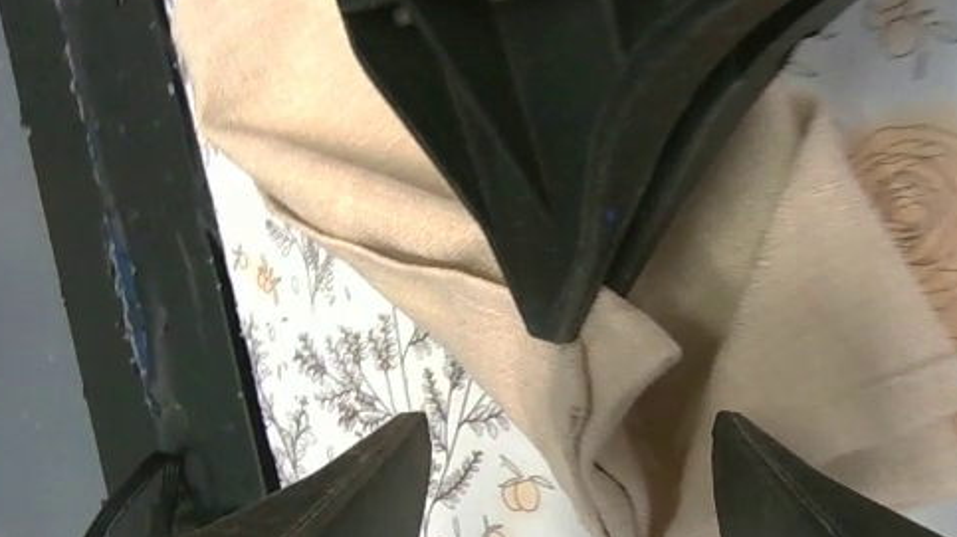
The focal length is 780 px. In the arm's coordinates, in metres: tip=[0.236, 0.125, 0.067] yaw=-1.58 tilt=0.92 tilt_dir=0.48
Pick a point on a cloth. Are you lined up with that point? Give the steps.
Cloth: at (779, 312)
Spot straight below the gripper: (595, 422)
Offset right in the picture ≈ 0.032 m
Offset up in the picture ≈ 0.022 m
Picture right, in the arm's axes = (cos(yaw), sin(yaw)) = (cos(-1.58), sin(-1.58)) = (-0.009, -1.000)
Picture up, in the arm's axes = (-sin(yaw), cos(yaw)) = (1.000, -0.009)
Move = offset right * picture right + offset up * picture up = 0.032 * (-0.009, -1.000) + 0.022 * (1.000, -0.009) = (0.022, -0.032) m
New position = tip + move = (0.236, 0.125) + (0.022, -0.032) = (0.258, 0.093) m
Length of the move = sqrt(0.022^2 + (-0.032)^2) = 0.039 m
Lined up (within 0.02 m)? 0.039 >= 0.02, so no
